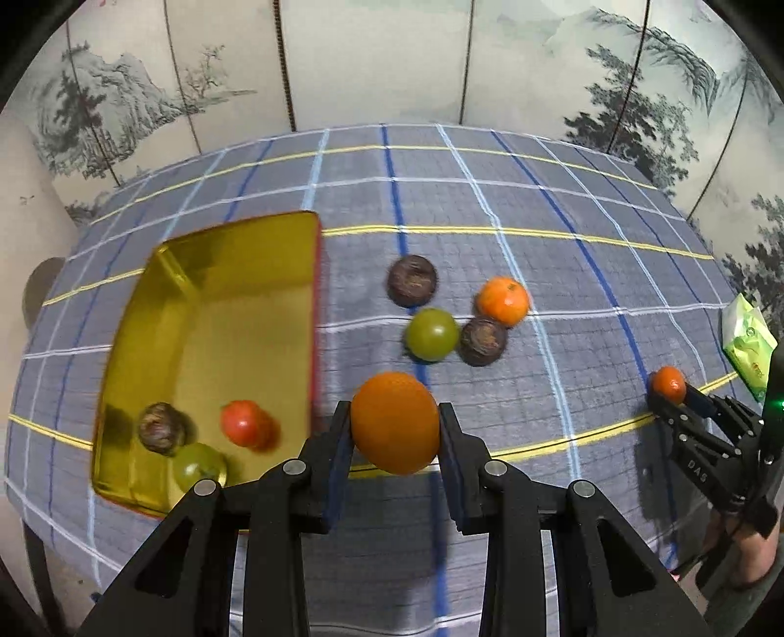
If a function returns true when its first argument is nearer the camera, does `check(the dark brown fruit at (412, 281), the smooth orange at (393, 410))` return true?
No
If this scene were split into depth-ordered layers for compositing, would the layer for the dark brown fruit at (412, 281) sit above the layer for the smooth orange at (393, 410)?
No
